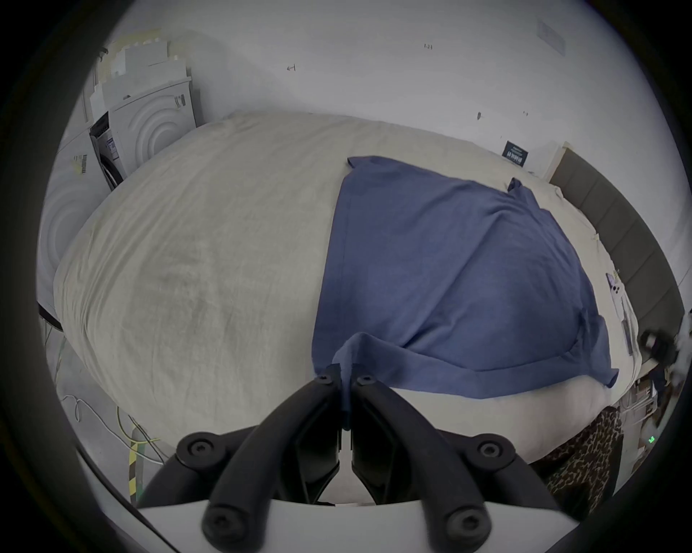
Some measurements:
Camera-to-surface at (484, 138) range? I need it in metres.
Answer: Roughly 0.777 m.
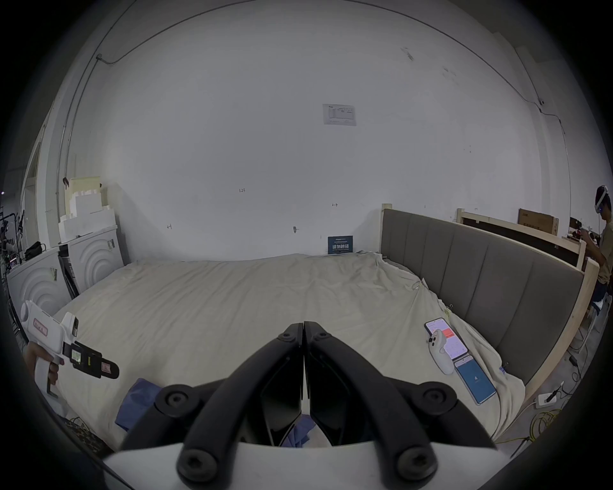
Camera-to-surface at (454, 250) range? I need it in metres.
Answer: Roughly 0.495 m.
